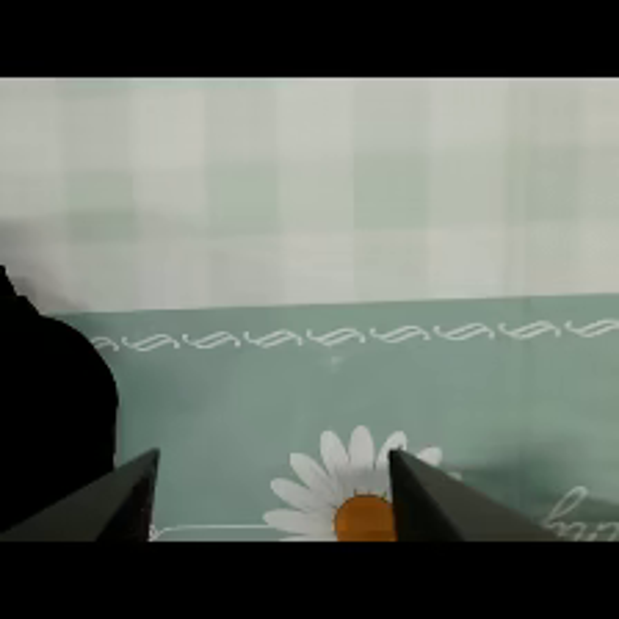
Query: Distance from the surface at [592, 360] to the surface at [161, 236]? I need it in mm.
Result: About 251 millimetres, straight-line.
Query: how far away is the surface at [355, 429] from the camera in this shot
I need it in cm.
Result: 36.8 centimetres, roughly.
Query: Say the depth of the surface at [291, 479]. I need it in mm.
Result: Its depth is about 375 millimetres.
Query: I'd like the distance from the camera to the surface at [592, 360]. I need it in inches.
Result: About 13.9 inches.
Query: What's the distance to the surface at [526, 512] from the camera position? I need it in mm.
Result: It's roughly 369 millimetres from the lens.
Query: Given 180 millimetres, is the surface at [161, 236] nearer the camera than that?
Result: No.
